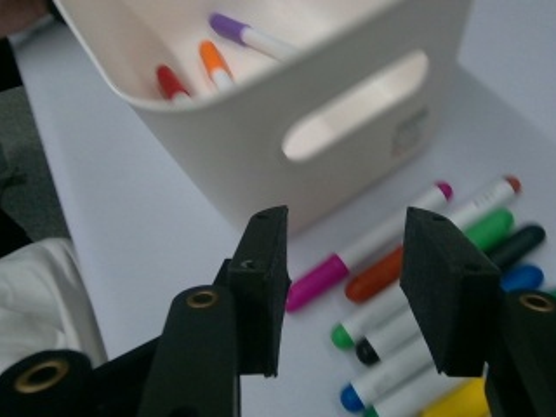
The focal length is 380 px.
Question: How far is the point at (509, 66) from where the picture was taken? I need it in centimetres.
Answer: About 29.2 cm from the camera.

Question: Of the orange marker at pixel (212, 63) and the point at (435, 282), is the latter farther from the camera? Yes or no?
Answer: No.

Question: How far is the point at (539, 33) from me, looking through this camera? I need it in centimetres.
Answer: Looks like 30.2 cm.

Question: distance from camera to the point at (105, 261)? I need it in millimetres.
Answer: 286 mm from the camera.

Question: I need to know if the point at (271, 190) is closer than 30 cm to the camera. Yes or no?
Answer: Yes.

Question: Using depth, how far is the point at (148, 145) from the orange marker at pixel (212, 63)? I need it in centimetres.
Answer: Roughly 9.0 cm in a straight line.

